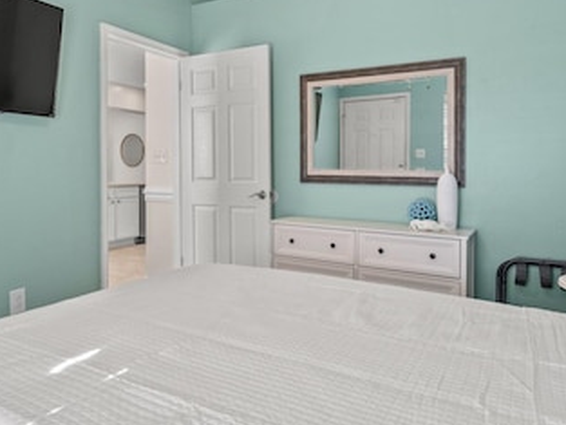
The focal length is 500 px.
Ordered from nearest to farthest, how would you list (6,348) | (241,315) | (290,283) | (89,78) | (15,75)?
(6,348) → (241,315) → (290,283) → (15,75) → (89,78)

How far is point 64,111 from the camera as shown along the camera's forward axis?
9.73 ft

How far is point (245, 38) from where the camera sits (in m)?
4.00

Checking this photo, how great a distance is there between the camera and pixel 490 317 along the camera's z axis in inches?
68.0

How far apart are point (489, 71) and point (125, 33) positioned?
2.44 m

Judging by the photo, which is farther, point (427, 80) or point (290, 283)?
point (427, 80)

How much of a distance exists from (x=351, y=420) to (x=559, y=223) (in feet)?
8.67

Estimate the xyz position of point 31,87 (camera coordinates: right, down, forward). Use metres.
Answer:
(-1.43, -0.71, 2.66)

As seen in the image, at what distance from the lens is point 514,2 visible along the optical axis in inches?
125

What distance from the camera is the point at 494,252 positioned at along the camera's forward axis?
3343 millimetres

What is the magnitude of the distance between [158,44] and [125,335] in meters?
2.85

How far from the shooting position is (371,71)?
359 centimetres

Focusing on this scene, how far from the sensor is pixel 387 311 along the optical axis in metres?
1.78

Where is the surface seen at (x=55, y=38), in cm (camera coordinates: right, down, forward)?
(-133, -101, 274)

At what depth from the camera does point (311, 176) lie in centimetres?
382

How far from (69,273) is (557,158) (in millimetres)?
3078

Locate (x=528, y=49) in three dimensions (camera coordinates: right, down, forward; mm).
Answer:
(1481, -1002, 3161)

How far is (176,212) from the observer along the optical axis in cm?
418

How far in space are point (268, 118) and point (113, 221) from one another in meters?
3.75

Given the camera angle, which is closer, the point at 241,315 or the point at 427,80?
the point at 241,315

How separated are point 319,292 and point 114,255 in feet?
16.1

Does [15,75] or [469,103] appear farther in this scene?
[469,103]

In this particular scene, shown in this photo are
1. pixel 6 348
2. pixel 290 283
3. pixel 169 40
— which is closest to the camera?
pixel 6 348
